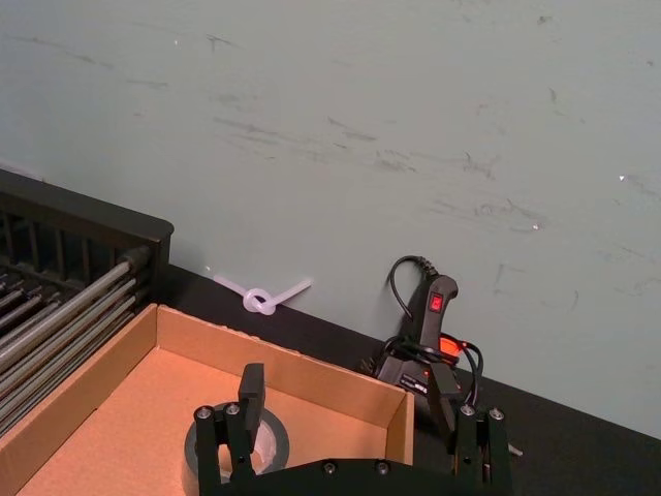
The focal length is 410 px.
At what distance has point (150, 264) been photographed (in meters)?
0.294

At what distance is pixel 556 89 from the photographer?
0.262 metres

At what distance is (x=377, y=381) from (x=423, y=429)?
0.196 feet

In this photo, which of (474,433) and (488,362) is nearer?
(474,433)

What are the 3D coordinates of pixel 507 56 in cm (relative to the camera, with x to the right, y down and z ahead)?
(11.3, -12.8, 26.2)

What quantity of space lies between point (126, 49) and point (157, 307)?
220mm

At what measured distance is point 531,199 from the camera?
29.5 cm

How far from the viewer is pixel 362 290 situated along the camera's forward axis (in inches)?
14.57

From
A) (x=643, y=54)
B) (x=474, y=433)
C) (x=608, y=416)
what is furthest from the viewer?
(x=608, y=416)

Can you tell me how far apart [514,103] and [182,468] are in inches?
12.32

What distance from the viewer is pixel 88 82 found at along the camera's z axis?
36.3 centimetres

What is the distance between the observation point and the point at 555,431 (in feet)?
1.099

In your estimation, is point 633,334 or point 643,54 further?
point 633,334

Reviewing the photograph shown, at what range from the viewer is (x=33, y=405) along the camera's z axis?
0.218 m

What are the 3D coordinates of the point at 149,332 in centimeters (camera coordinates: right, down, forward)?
(-13.6, 5.8, 29.9)

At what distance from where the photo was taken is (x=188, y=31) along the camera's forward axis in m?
0.318

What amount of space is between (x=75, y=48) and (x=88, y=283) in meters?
0.209

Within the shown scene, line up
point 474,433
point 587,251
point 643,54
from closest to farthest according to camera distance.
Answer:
point 474,433, point 643,54, point 587,251

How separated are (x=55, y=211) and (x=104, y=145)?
0.117 meters

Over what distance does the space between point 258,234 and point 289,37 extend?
0.165 meters

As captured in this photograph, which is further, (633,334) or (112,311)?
(633,334)

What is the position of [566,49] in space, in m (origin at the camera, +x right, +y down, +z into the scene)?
(0.146, -0.128, 0.251)

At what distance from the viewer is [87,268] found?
0.314 metres
